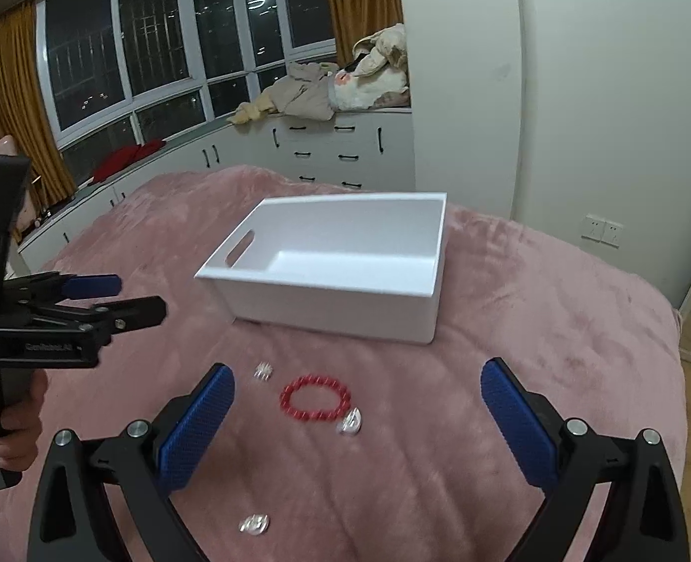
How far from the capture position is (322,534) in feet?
0.647

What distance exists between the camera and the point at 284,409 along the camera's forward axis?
11.97 inches

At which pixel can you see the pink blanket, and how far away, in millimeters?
[534, 322], 317 millimeters

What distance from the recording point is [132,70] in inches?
60.05

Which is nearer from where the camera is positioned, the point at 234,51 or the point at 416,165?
the point at 416,165

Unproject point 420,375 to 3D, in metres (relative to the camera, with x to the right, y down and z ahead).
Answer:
(0.077, 0.098, 0.300)

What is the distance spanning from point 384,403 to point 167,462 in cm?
25.4

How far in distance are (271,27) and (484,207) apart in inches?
93.91

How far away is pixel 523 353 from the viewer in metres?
0.290

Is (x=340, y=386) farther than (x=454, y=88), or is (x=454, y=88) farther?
(x=454, y=88)

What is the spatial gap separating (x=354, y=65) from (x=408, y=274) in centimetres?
132.7

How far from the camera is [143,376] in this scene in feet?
1.145

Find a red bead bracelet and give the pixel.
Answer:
(315, 398)

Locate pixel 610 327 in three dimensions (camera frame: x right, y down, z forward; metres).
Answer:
(0.332, 0.062, 0.274)

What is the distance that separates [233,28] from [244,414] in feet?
10.217

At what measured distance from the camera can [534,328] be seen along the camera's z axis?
1.019 ft

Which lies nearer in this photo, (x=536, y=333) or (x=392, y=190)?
(x=536, y=333)

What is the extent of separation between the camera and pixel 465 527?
0.176m

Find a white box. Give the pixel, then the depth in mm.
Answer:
[339,307], 320 mm

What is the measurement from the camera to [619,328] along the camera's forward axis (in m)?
0.268
